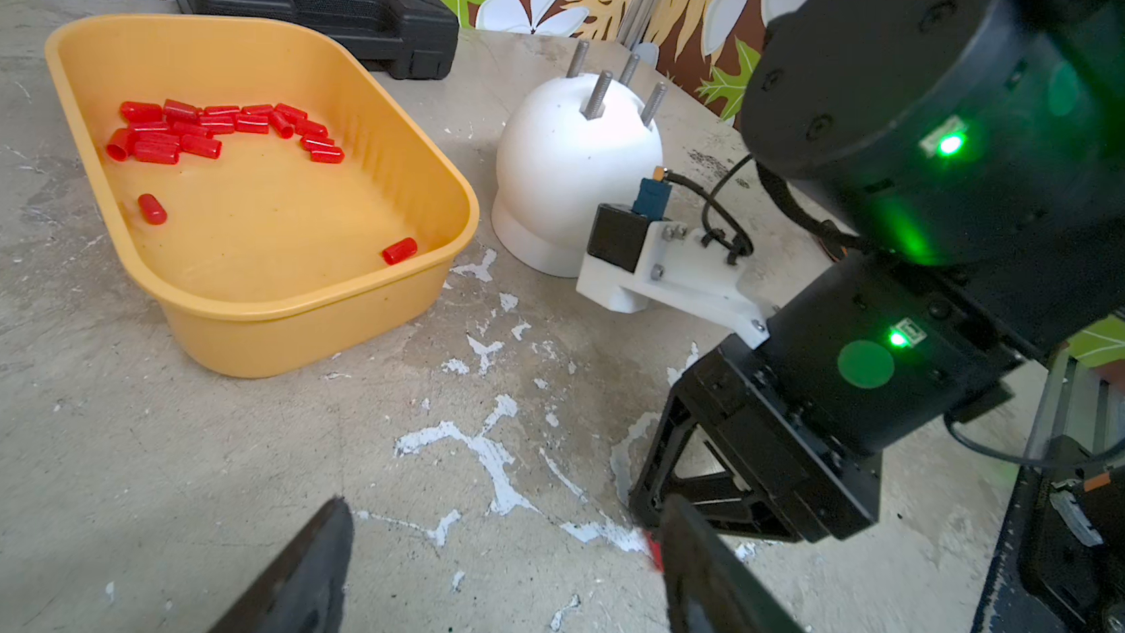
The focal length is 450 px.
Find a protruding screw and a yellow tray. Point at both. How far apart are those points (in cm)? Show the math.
Protruding screw: pixel (593, 108), depth ≈ 27.4 cm
Yellow tray: pixel (269, 280), depth ≈ 25.7 cm
Gap in the image plane ≈ 21.0 cm
Depth gap = 27.4 − 25.7 = 1.7 cm
Distance = √(gap in the image plane² + depth gap²) = √(21.0² + 1.7²) = 21.1 cm
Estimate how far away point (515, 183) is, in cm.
30.2
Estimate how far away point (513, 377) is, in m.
0.267
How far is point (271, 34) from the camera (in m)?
0.328
